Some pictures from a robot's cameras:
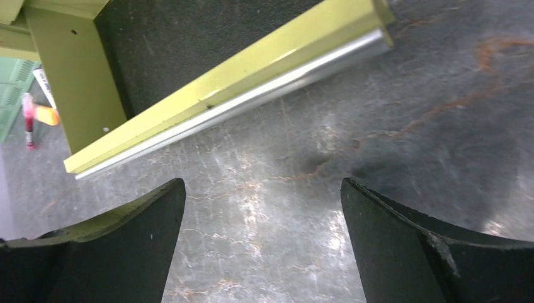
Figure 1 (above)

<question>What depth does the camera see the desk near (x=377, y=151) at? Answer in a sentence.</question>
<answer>The depth of the desk near (x=377, y=151) is 14.3 centimeters.</answer>
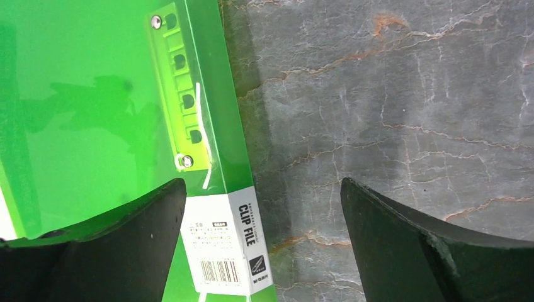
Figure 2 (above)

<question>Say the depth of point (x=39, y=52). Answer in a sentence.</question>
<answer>Point (x=39, y=52) is at a depth of 21.0 centimeters.</answer>
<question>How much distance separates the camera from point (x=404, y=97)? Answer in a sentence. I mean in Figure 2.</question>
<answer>Relative to the camera, point (x=404, y=97) sits at a depth of 17.2 centimeters.</answer>
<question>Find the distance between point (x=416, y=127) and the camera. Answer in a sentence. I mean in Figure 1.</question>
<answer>Point (x=416, y=127) sits 13.1 centimeters from the camera.</answer>
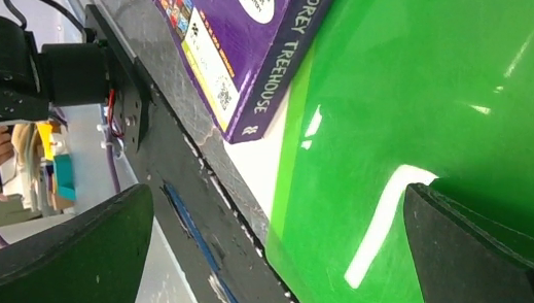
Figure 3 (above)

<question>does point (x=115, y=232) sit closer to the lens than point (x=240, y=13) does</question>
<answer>Yes.</answer>
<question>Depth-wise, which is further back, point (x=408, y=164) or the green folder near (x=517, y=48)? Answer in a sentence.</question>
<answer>Of point (x=408, y=164) and the green folder near (x=517, y=48), the camera is farther from point (x=408, y=164).</answer>
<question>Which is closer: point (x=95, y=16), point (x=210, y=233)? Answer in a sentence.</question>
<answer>Weighing point (x=95, y=16) against point (x=210, y=233) for camera distance, the nearer is point (x=210, y=233).</answer>
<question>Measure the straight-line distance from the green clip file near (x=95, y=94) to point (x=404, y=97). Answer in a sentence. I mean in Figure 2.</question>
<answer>A string stretched from the green clip file near (x=95, y=94) to point (x=404, y=97) would measure 21.5 centimeters.</answer>
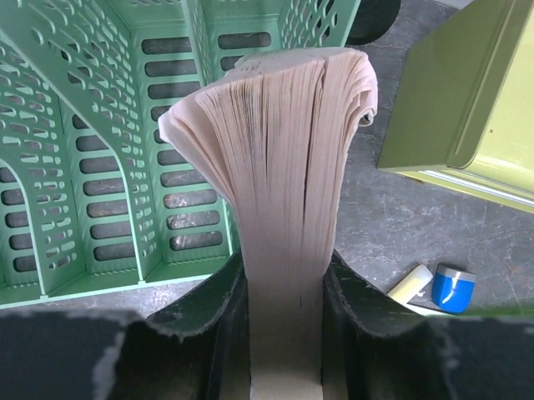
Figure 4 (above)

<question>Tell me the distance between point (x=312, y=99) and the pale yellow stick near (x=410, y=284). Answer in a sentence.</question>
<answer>Between point (x=312, y=99) and the pale yellow stick near (x=410, y=284), the distance is 38.6 centimeters.</answer>
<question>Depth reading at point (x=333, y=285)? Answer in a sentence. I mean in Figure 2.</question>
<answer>The range from the camera to point (x=333, y=285) is 20.7 centimeters.</answer>
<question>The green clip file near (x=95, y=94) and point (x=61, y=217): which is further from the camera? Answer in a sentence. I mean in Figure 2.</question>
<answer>Out of the green clip file near (x=95, y=94) and point (x=61, y=217), the one further from the camera is point (x=61, y=217).</answer>
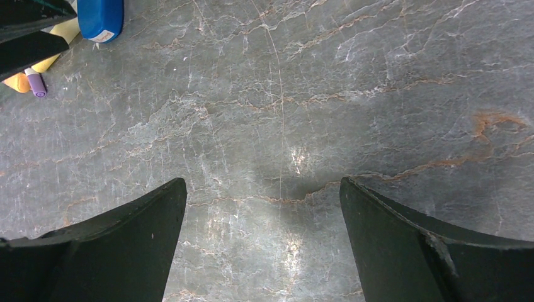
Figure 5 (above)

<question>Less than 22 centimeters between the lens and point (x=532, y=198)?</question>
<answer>Yes.</answer>
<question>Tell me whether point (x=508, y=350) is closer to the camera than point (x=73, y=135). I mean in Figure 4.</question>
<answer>Yes.</answer>
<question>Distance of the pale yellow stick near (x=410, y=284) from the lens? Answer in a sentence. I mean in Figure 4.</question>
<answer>From the lens, the pale yellow stick near (x=410, y=284) is about 42.4 centimeters away.</answer>
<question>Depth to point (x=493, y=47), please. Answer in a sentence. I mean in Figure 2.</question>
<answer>In camera coordinates, point (x=493, y=47) has a depth of 15.7 centimeters.</answer>
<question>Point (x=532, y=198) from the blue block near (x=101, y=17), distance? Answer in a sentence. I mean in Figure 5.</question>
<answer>Measured point to point, point (x=532, y=198) and the blue block near (x=101, y=17) are 32.4 centimeters apart.</answer>
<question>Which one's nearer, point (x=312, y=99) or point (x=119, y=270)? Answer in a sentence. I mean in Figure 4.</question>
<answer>From the camera's viewpoint, the closer of point (x=312, y=99) and point (x=119, y=270) is point (x=312, y=99).</answer>
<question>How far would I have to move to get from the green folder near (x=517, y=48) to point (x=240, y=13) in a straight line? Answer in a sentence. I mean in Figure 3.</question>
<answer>The green folder near (x=517, y=48) and point (x=240, y=13) are 12.1 centimeters apart.</answer>
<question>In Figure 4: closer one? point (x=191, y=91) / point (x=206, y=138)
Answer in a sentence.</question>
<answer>Point (x=191, y=91) and point (x=206, y=138) differ in depth, and the closer of them is point (x=206, y=138).</answer>
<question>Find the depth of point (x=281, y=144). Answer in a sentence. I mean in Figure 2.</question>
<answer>The depth of point (x=281, y=144) is 19.4 centimeters.</answer>
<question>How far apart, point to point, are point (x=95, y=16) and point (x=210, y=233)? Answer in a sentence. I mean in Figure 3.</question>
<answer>The distance separating point (x=95, y=16) and point (x=210, y=233) is roughly 30.0 centimeters.</answer>
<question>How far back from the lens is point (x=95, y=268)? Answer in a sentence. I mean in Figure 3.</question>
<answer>The camera depth at point (x=95, y=268) is 10.5 centimeters.</answer>
